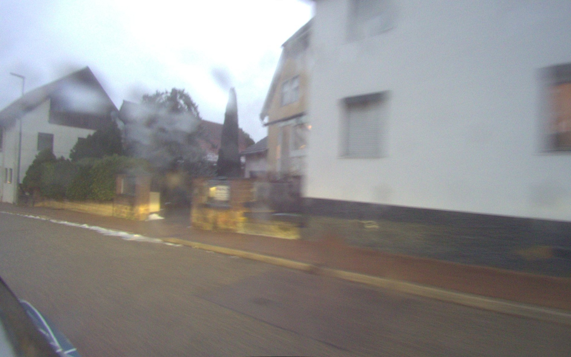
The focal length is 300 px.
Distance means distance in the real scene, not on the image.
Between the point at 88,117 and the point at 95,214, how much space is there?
54.6ft

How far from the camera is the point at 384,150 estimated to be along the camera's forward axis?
6.00 meters

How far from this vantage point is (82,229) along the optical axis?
1034 cm

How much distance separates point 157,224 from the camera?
1122 centimetres

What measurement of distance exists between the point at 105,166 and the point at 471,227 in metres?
13.5

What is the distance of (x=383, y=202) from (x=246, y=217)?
152 inches

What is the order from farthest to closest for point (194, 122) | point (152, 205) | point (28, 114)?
point (28, 114) > point (194, 122) > point (152, 205)

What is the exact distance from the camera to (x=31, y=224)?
38.1ft

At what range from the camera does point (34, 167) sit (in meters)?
17.6

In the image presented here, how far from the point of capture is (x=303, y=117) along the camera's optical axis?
429 inches

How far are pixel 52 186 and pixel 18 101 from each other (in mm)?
23366

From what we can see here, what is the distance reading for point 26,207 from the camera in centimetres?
1838

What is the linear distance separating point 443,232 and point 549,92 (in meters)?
2.59

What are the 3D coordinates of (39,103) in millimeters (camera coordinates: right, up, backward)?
(-17227, 5124, -21141)

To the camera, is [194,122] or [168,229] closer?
[168,229]

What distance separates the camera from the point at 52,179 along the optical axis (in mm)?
16493

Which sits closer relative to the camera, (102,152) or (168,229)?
(168,229)

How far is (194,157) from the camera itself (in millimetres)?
19951

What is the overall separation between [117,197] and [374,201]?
10961mm

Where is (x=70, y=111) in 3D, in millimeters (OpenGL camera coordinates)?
(-18779, 5736, -26519)

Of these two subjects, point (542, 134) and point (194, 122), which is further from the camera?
point (194, 122)

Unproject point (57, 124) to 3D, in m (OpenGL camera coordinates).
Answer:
(-16.78, 3.85, -22.26)

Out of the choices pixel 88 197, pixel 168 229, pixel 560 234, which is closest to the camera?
pixel 560 234
